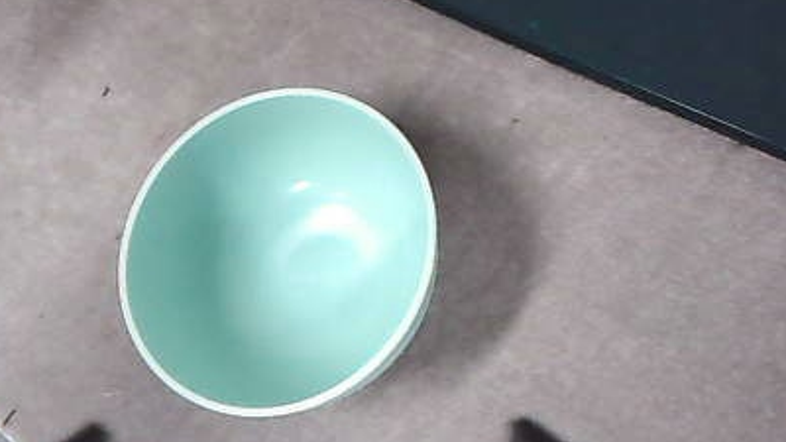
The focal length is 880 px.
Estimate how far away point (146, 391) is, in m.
0.372
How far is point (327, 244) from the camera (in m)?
0.361
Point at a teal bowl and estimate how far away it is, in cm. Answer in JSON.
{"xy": [278, 258], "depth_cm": 36.7}
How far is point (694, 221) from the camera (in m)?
0.314
